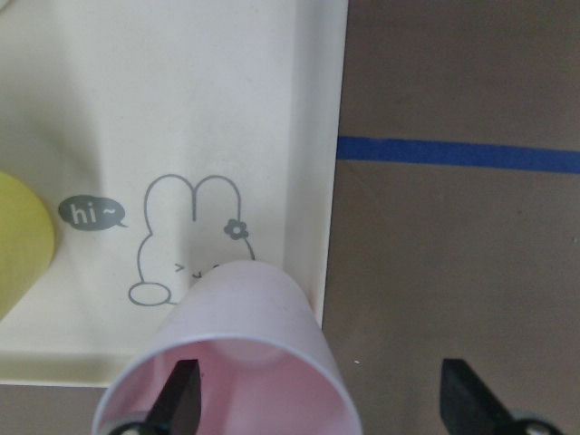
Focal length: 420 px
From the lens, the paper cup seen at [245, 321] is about 13 centimeters away.
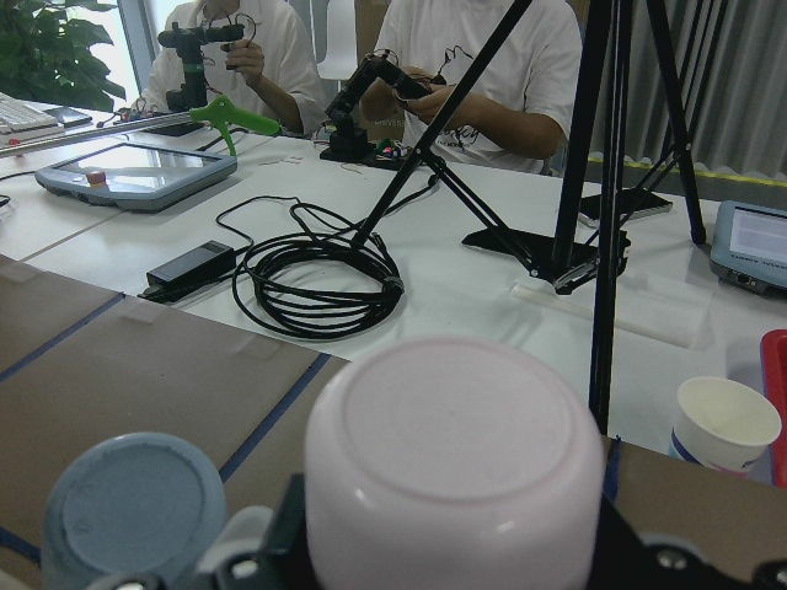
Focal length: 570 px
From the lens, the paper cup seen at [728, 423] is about 42 centimeters away.
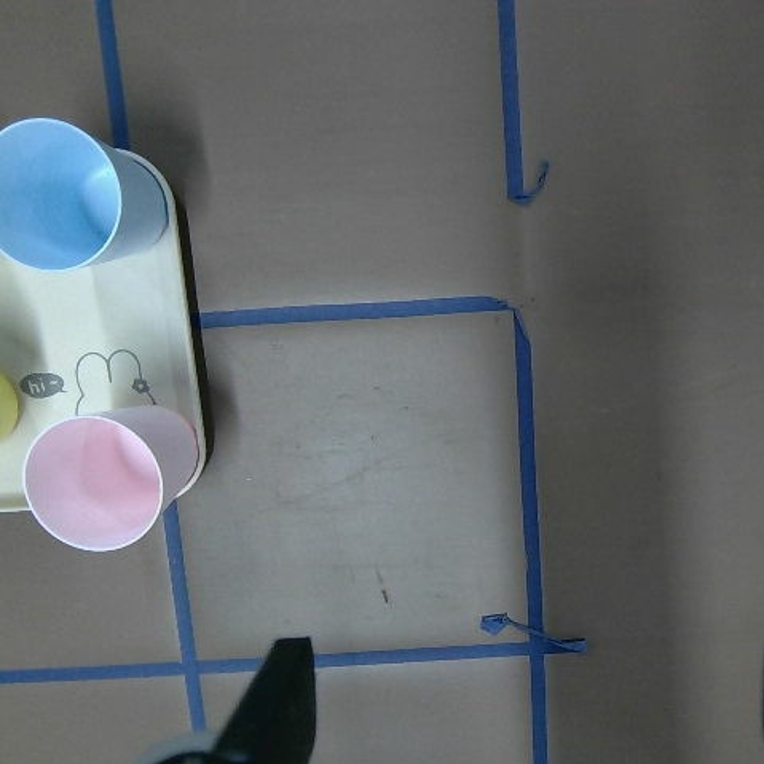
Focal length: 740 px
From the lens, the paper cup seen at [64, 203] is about 44 centimeters away.
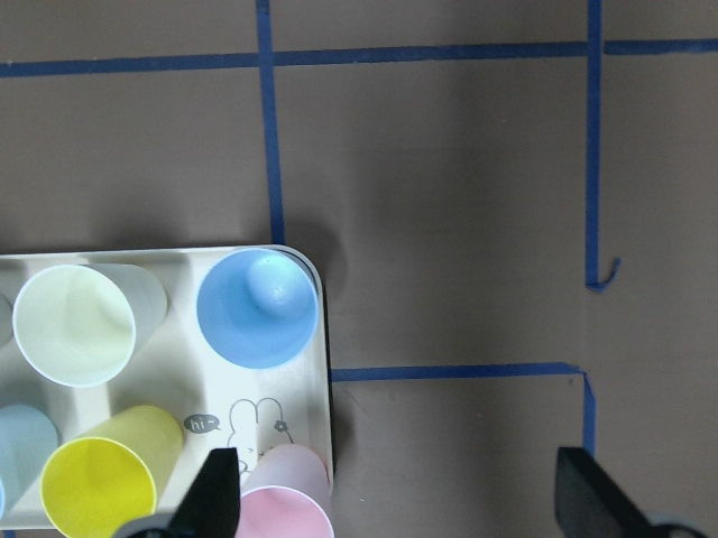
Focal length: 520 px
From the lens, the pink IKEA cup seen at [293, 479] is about 35 centimeters away.
